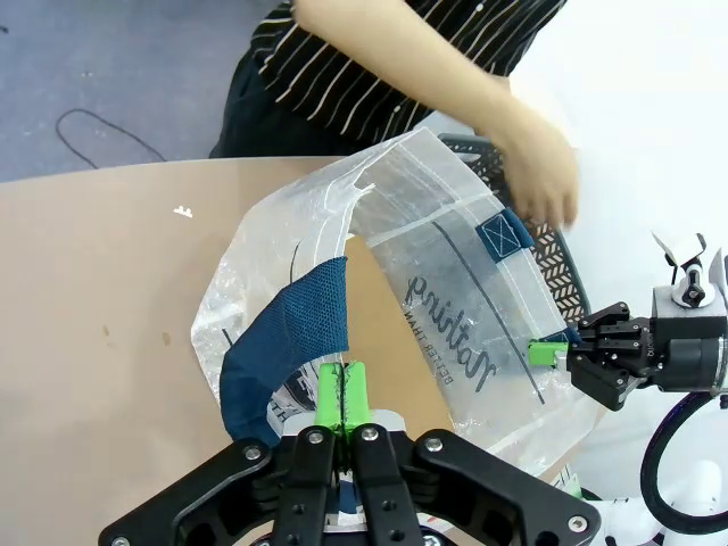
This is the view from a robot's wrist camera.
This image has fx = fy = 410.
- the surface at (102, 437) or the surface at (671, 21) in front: surface at (102, 437)
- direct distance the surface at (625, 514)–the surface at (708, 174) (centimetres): 99
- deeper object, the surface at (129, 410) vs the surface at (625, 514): surface at (625, 514)
